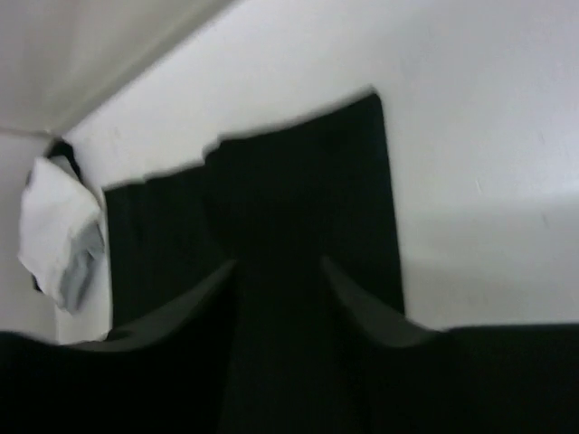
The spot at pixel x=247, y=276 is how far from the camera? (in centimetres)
It's 28.2 cm away.
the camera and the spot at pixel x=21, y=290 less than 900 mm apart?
yes
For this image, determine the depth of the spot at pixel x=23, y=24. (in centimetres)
It's 36.9 cm away.
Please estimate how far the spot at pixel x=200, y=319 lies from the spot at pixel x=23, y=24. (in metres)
My estimate is 0.446 m.
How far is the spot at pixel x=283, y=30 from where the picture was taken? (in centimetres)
The spot at pixel x=283, y=30 sits about 25.3 cm away.
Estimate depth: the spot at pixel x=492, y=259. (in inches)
That's 6.8 in.
